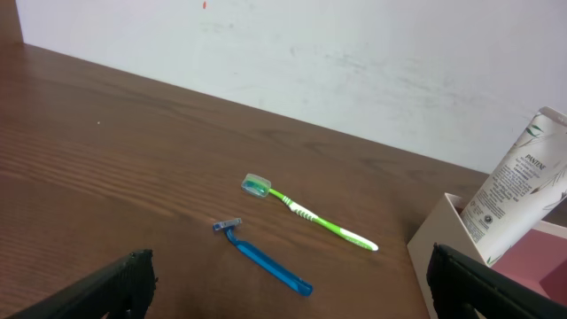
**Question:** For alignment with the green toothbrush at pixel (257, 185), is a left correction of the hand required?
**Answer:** yes

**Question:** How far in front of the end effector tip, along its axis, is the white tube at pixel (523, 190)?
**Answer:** 13.1cm or so.

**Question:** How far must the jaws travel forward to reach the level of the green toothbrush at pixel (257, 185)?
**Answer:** 25.1cm in the pointing direction.

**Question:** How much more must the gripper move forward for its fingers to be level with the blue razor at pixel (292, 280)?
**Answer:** Approximately 12.7cm.

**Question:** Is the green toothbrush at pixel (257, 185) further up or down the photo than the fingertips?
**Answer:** In the photo, the green toothbrush at pixel (257, 185) appears further up.

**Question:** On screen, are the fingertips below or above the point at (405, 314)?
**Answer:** The fingertips appear above the point at (405, 314) in the frame.

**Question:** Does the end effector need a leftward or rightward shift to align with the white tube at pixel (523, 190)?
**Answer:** Right, that's it.

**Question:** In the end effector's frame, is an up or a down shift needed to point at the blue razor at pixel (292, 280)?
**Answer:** Go down.

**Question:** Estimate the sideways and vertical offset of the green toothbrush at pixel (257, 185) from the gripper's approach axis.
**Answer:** Move the gripper 3.6cm left and 12.2cm down.

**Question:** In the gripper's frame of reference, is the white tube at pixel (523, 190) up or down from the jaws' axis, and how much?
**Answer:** Move the gripper 5.5cm down.

